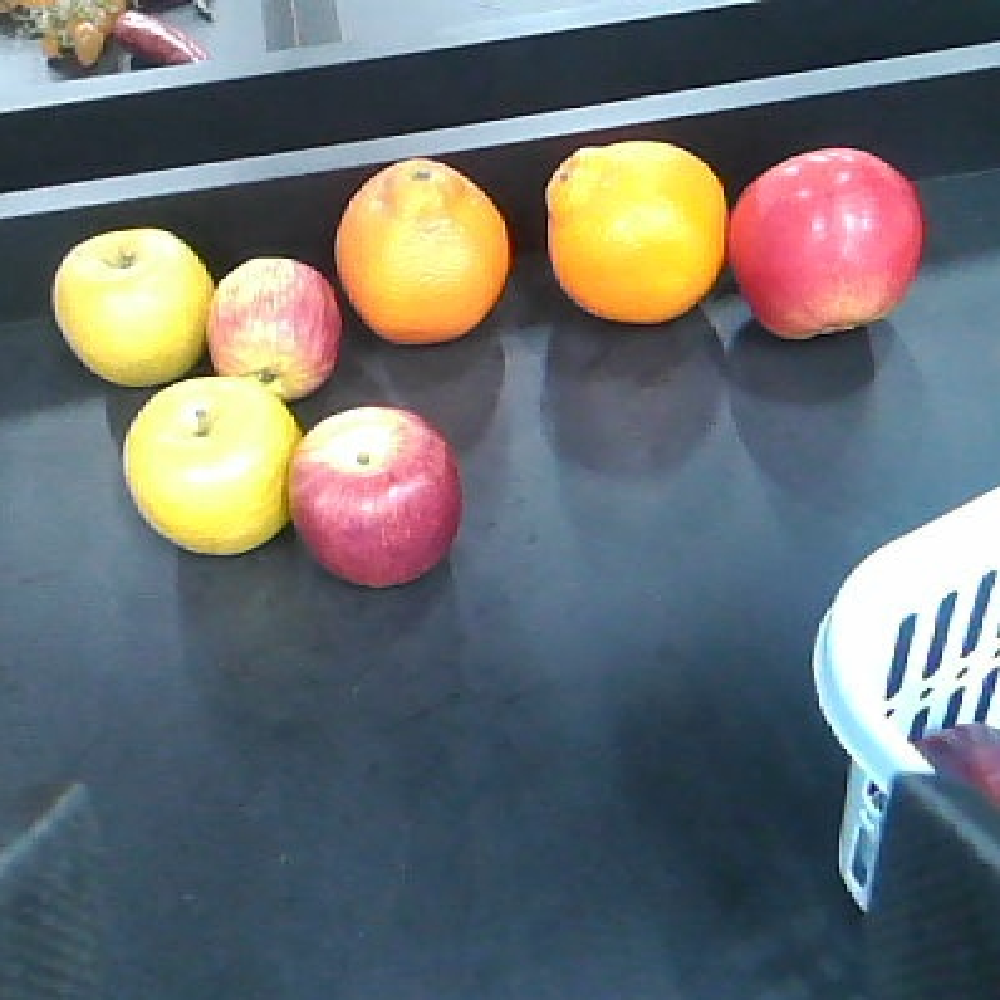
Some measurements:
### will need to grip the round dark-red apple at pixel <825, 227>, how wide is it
about 94 mm

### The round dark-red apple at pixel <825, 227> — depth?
about 598 mm

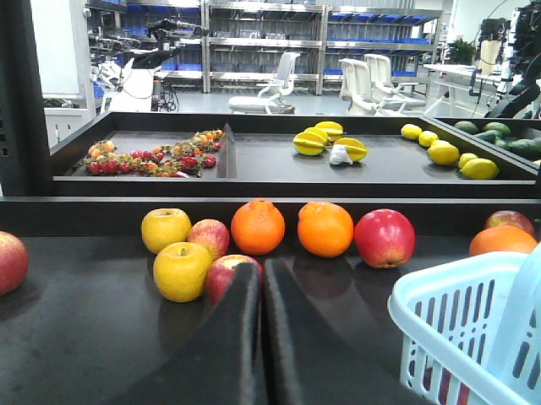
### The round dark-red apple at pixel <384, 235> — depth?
about 646 mm

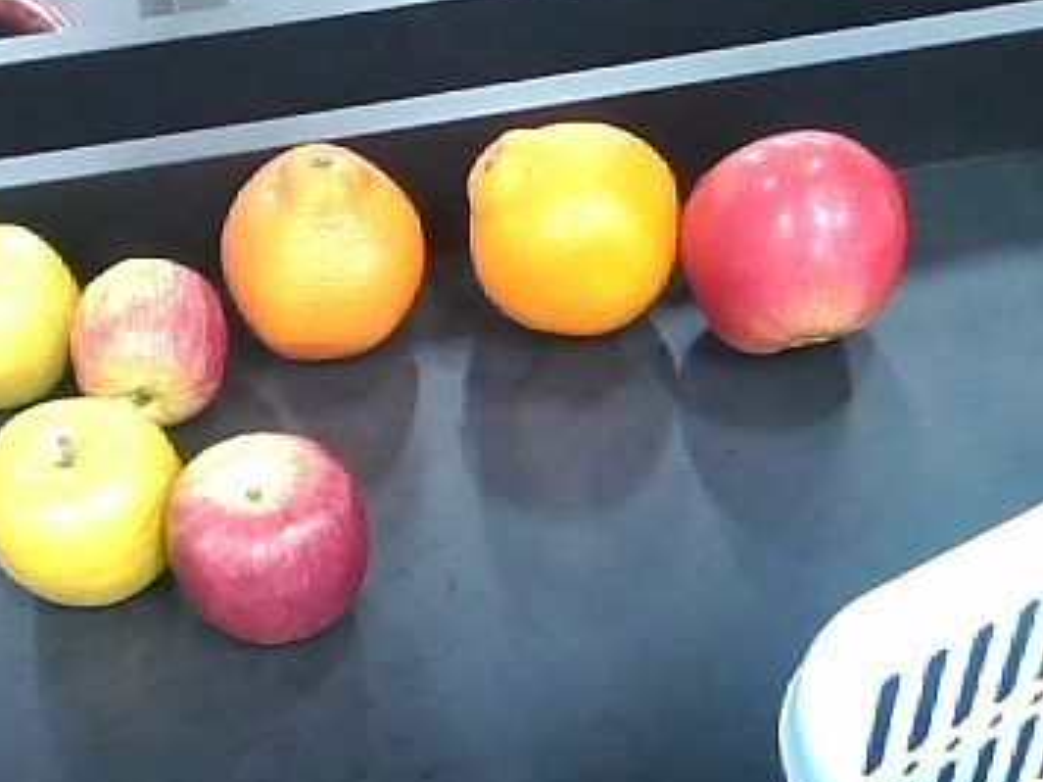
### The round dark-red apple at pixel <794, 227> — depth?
about 598 mm

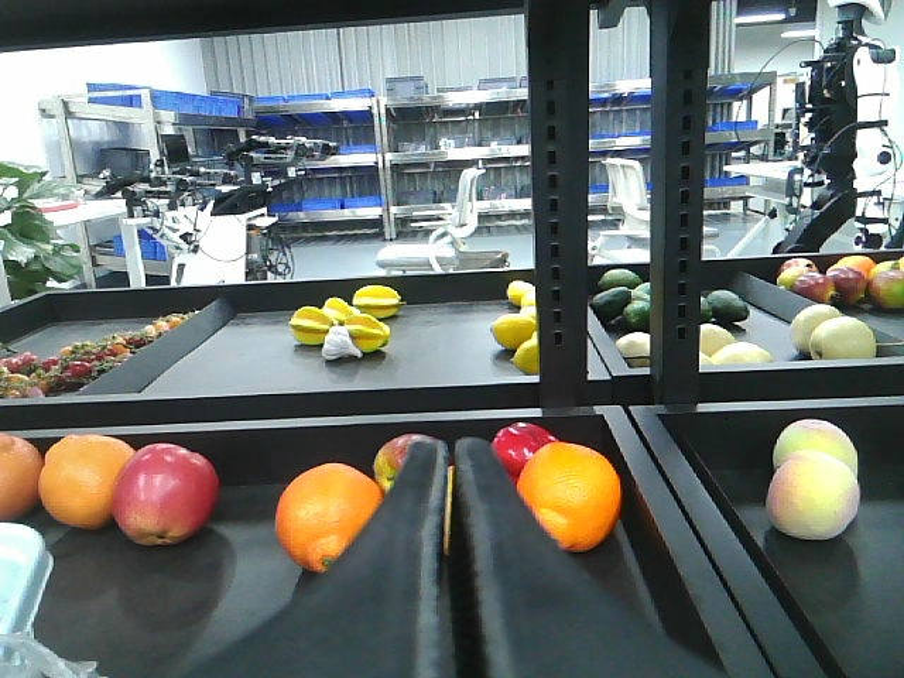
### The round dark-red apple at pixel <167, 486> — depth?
about 648 mm

